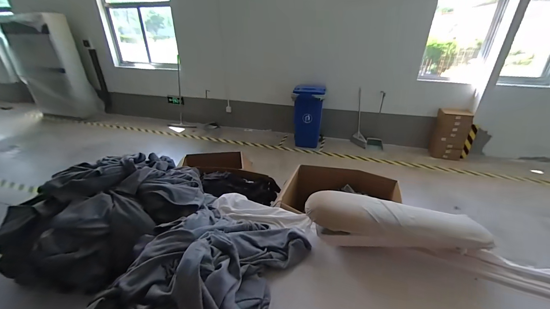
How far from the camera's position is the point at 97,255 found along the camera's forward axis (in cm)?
89.2

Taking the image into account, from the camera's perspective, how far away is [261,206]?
112.2cm

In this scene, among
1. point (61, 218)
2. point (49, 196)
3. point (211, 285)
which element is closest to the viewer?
point (211, 285)

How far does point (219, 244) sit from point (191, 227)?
0.453 ft

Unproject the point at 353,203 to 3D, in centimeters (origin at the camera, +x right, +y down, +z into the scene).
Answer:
(26.7, 16.8, 81.5)

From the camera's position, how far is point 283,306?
2.328 ft

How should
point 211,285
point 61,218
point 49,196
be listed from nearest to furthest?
point 211,285, point 61,218, point 49,196

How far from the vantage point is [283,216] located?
1058 mm

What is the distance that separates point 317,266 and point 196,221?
446mm

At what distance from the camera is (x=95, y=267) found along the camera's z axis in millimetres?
917

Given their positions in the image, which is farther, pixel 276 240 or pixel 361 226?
pixel 276 240

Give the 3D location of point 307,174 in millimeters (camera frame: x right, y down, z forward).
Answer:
(231, 140, 1696)

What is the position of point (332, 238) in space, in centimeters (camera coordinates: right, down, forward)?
(21.0, 30.8, 88.4)

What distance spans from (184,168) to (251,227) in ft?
1.788

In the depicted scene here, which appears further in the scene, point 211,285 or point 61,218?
point 61,218

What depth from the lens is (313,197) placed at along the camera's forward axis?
0.866 metres

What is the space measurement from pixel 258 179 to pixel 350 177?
0.651 m

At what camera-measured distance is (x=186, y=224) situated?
2.664 feet

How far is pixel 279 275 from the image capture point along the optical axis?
0.780 meters

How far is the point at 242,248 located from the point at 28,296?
899 millimetres

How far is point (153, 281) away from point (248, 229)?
32.7 centimetres

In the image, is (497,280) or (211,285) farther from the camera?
(497,280)

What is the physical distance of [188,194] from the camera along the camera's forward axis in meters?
1.084
